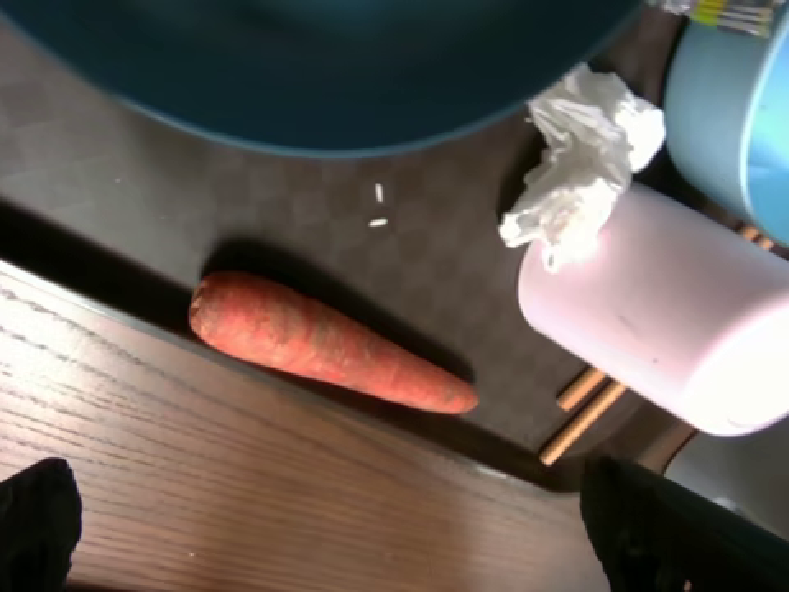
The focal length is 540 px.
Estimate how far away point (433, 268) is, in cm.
21.2
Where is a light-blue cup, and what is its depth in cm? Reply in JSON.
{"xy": [758, 89], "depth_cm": 15.7}
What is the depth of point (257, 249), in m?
0.188
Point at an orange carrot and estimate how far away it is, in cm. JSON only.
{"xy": [258, 321], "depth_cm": 17.2}
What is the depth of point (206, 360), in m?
0.205
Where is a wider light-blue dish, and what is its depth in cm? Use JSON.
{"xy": [291, 76], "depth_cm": 14.3}
